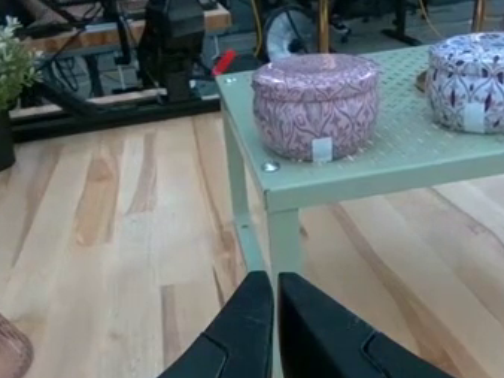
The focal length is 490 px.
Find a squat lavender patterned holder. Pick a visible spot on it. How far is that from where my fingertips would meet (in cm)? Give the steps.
Where the fingertips would meet: at (282, 298), depth: about 10.9 cm
Squat lavender patterned holder: at (316, 90), depth: about 21.4 cm
Forward = object depth - fingertip depth = 21.4 - 10.9 = 10.5 cm
Right of the fingertips: about 2.6 cm
Down from the fingertips: about -7.3 cm
Total distance = sqrt(forward^2 + right^2 + down^2) = sqrt(10.5^2 + 2.6^2 + (-7.3)^2) = 13.0 cm
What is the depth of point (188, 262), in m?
0.413
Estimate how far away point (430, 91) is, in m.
0.257
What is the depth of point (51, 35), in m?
1.558
